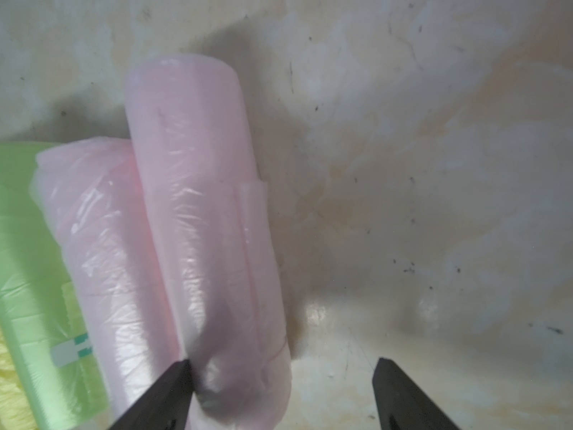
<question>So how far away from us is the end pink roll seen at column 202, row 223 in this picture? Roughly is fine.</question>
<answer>81 millimeters</answer>
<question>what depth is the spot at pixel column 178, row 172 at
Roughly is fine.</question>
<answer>80 millimeters</answer>
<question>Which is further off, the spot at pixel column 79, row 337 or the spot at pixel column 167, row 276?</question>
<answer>the spot at pixel column 79, row 337</answer>
